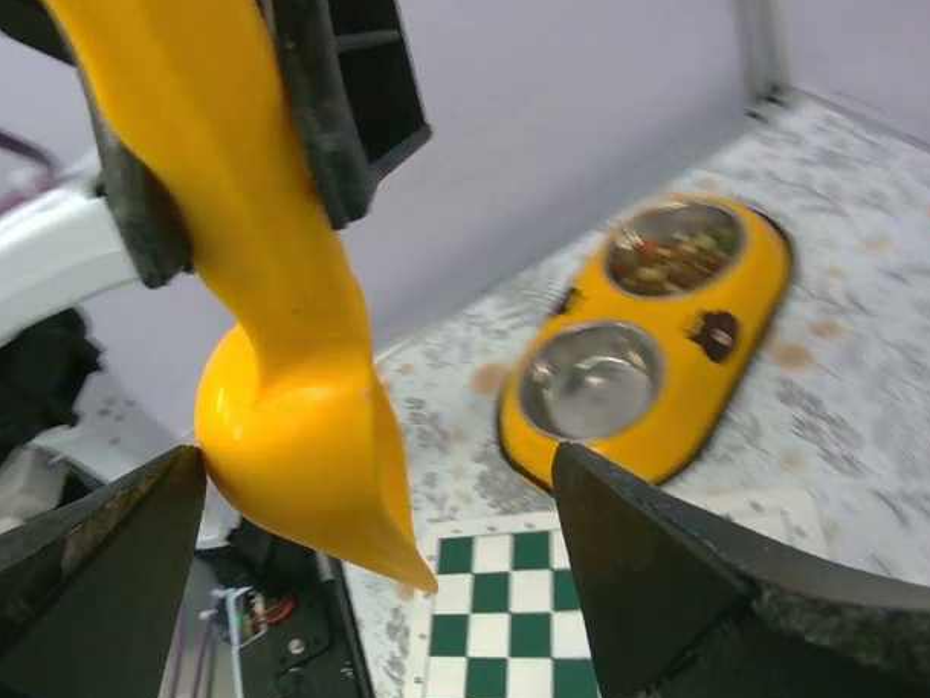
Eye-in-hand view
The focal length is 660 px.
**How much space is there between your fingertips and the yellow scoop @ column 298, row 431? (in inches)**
Approx. 1 in

